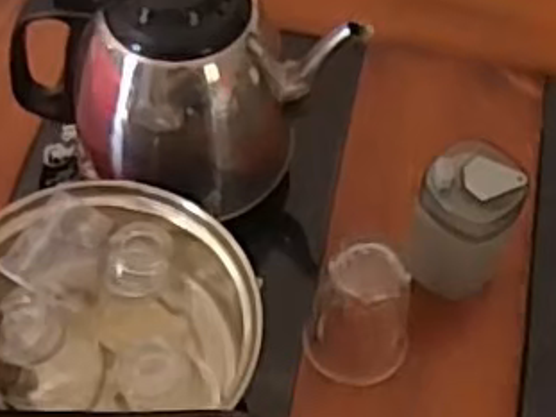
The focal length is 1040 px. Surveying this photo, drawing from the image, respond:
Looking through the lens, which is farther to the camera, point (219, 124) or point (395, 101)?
point (395, 101)

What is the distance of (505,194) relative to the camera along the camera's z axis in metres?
0.56

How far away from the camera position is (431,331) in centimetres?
61.5

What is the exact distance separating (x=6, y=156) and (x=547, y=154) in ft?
1.17

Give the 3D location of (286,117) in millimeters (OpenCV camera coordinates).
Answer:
(5, -54, 614)

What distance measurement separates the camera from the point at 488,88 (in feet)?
2.36

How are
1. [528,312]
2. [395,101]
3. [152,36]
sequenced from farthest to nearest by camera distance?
[395,101], [528,312], [152,36]

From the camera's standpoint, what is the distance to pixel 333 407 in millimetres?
579

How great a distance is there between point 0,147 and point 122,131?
13.0 centimetres

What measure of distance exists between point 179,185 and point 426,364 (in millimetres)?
177

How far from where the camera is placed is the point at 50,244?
0.53 m

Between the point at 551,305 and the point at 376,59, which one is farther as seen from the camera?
the point at 376,59

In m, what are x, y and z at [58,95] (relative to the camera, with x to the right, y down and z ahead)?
(-0.135, -0.069, 0.633)

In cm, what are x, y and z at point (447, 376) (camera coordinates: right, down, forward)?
(9.6, 9.6, 59.3)

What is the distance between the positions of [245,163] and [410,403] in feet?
0.56

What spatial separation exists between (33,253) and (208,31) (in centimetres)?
15.0

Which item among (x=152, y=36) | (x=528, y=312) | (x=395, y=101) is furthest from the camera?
(x=395, y=101)

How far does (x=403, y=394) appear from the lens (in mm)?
585

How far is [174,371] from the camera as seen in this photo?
0.50 meters

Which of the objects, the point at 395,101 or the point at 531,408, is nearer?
the point at 531,408

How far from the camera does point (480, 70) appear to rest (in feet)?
2.37

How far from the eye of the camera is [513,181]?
0.56 m

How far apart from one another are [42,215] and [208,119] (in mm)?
117
